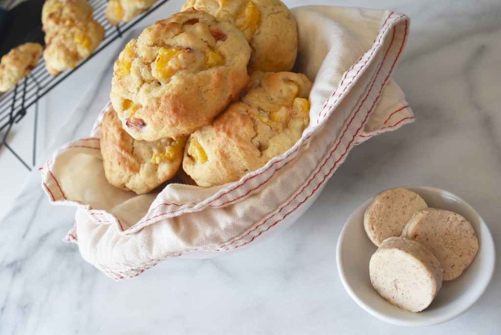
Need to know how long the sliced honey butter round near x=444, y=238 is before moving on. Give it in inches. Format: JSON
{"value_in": 1.6}

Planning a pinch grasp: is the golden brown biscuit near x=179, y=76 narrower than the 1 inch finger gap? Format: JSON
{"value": false}

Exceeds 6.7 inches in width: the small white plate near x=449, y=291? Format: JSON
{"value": false}

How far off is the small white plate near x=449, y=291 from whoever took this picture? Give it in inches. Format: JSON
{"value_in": 14.4}

